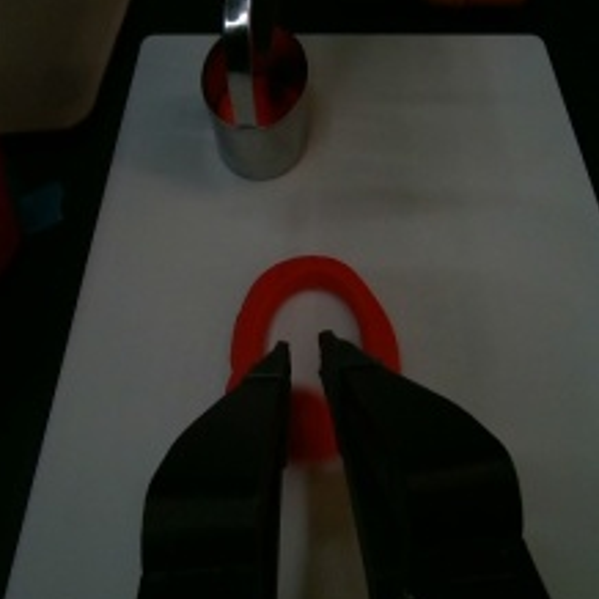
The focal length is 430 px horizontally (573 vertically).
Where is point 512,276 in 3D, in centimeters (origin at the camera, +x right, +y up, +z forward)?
(10.0, 0.8, 20.1)

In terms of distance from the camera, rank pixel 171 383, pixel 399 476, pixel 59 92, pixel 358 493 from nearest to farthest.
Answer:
pixel 399 476
pixel 358 493
pixel 171 383
pixel 59 92

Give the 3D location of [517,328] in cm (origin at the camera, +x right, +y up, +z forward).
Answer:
(9.7, -1.0, 19.0)

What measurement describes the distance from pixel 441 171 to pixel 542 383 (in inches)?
3.69

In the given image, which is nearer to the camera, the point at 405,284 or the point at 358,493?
the point at 358,493

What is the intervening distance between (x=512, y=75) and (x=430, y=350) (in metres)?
0.153

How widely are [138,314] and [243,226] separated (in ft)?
0.194

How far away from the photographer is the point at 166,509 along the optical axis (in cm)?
7.1

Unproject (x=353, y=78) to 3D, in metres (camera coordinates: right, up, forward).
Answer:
(0.032, 0.100, 0.255)

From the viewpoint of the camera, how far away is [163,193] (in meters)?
0.226

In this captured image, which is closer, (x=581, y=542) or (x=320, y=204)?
(x=581, y=542)

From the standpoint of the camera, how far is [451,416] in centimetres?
8.6

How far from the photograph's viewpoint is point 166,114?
0.250 m

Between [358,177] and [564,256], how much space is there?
0.104 meters

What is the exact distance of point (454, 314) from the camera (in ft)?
0.635

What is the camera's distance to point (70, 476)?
0.171 meters

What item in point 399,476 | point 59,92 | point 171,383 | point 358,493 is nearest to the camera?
point 399,476

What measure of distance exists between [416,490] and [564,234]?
18.2cm

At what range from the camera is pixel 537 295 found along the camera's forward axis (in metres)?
0.196

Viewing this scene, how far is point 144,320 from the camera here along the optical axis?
0.197m

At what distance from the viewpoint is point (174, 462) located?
0.257 ft

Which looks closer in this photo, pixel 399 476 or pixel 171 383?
pixel 399 476

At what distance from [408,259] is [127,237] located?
14.0 cm
